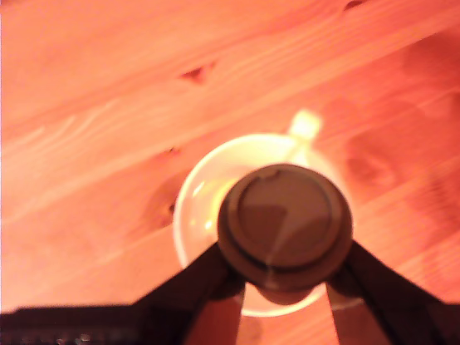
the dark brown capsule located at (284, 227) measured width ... 1.3 inches.
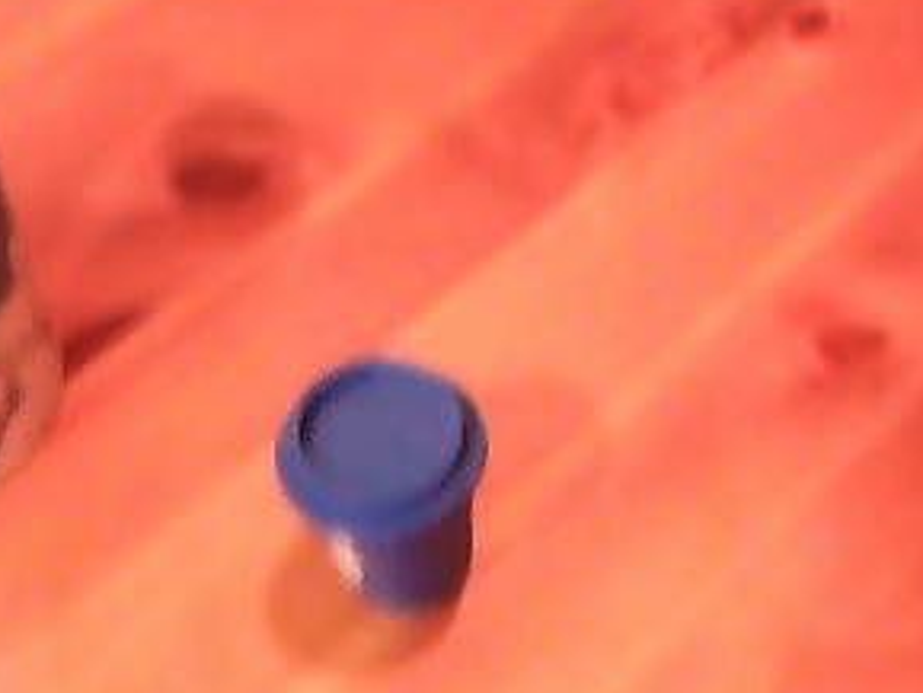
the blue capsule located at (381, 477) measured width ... 1.3 inches.
